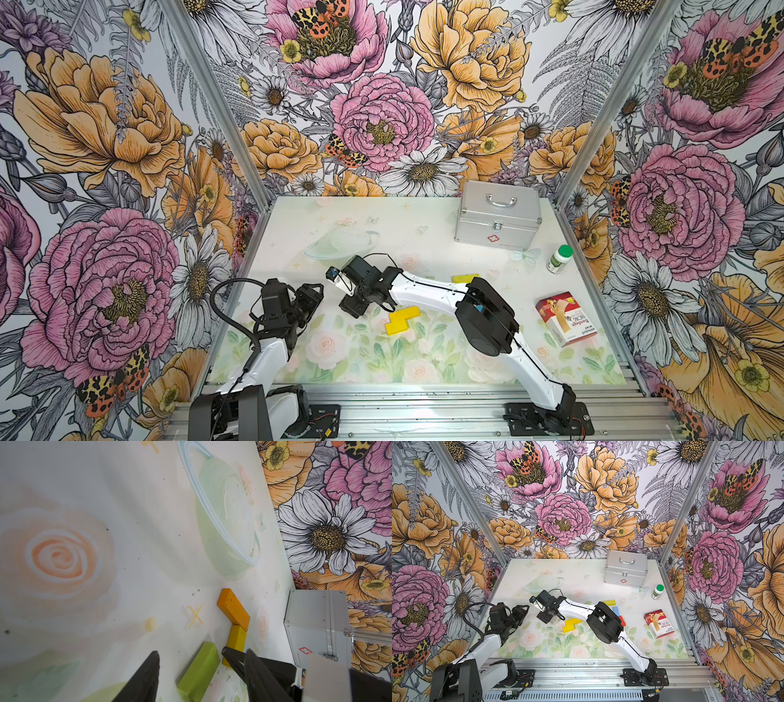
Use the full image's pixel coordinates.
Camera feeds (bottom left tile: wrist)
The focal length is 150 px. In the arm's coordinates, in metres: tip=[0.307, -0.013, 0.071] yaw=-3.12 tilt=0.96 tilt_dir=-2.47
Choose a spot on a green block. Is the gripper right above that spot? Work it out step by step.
Green block: pixel (200, 670)
Spot straight below the gripper: (147, 634)
Gap right in the image ≈ 0.060 m
Gap up in the image ≈ -0.050 m
Image right, in the arm's axes = (cos(yaw), sin(yaw)) = (cos(-3.12), sin(-3.12)) = (-1.000, -0.022)
Image up, in the arm's axes = (-sin(yaw), cos(yaw)) = (0.022, -1.000)
Move = gap right × image right + gap up × image up = 0.060 × (-1.000, -0.022) + (-0.050) × (0.022, -1.000) = (-0.061, 0.049) m
New position = tip + move = (0.307, -0.013) + (-0.061, 0.049) = (0.246, 0.036) m
Distance to move = √((-0.061)² + 0.049²) = 0.078 m
Lined up (within 0.02 m)? 0.078 ≥ 0.02, so no
